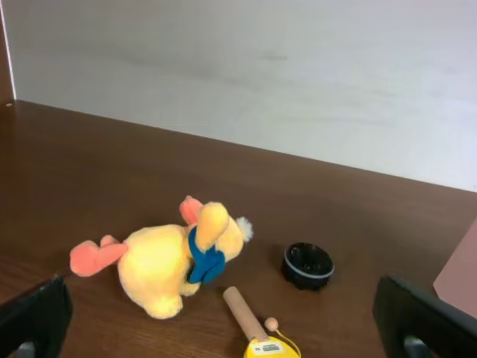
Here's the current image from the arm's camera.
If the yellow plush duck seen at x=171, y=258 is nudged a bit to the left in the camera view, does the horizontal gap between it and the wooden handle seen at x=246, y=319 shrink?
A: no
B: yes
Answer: A: no
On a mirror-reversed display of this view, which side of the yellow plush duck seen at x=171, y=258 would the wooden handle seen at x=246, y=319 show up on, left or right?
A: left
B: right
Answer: A: left
